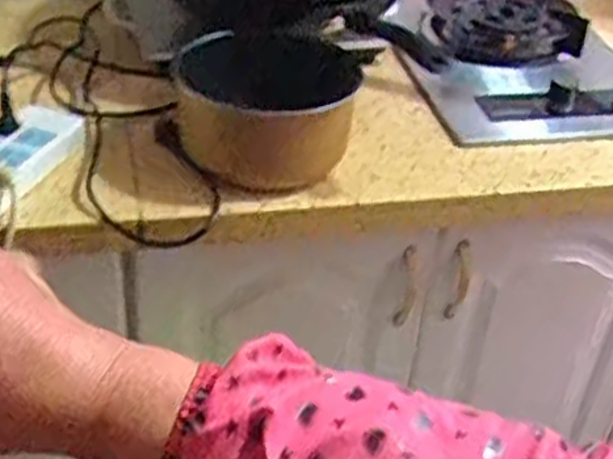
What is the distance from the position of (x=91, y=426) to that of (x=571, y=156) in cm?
82.4

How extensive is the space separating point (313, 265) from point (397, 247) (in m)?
0.105

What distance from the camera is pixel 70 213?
0.917 metres

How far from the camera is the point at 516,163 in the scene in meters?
1.040

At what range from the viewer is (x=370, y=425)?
13.39 inches

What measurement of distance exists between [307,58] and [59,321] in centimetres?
70.6

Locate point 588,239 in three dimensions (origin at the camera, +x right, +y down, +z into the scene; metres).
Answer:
(0.354, 0.012, 1.117)

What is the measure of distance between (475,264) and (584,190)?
0.170 m

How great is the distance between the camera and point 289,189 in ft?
3.127

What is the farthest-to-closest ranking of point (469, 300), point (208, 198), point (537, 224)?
point (469, 300) → point (537, 224) → point (208, 198)

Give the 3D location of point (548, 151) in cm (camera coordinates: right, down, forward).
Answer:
(28.5, -9.2, 105.2)

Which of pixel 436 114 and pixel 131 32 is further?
pixel 131 32

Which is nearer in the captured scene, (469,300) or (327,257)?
(327,257)

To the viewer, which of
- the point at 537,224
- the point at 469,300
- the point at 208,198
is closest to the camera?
the point at 208,198

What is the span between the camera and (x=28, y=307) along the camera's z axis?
0.357m

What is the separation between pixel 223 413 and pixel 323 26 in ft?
2.333

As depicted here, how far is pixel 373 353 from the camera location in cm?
115.5

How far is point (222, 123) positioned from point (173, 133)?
3.90 inches

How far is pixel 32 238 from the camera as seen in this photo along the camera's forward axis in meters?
0.890

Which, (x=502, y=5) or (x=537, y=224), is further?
(x=502, y=5)

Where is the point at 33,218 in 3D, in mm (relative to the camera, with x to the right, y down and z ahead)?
(-275, -11, 913)

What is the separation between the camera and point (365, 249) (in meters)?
1.025

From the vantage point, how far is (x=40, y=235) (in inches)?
35.07
